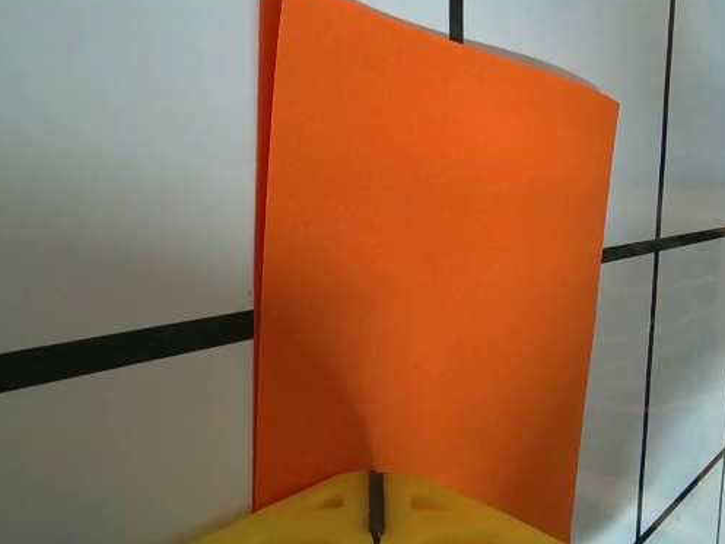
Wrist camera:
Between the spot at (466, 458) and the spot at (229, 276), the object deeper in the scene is the spot at (466, 458).
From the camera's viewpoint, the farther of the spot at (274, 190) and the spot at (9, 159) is the spot at (274, 190).
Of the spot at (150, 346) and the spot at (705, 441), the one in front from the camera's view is the spot at (150, 346).
